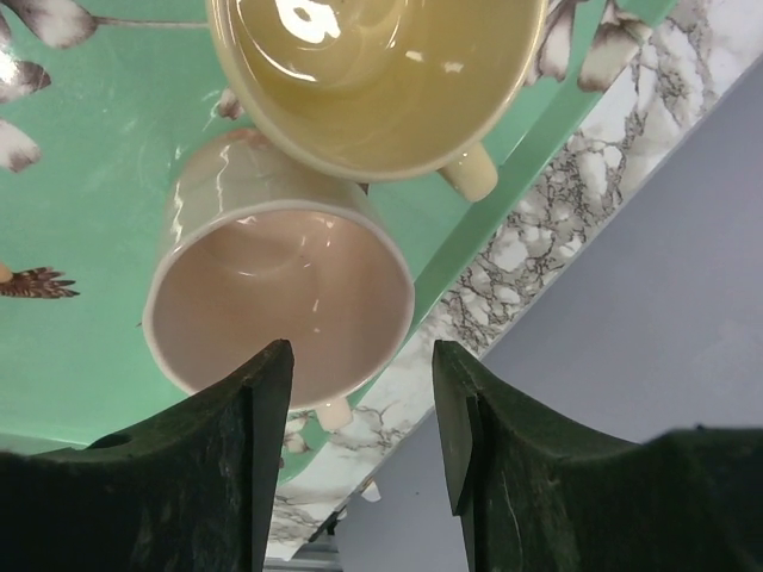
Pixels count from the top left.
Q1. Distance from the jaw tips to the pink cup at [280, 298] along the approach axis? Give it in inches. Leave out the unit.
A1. 2.4

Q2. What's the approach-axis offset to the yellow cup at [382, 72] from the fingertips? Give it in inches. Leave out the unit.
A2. 4.1

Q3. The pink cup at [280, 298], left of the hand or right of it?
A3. left

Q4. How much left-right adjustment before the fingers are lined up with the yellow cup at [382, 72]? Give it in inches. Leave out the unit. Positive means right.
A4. 0.3

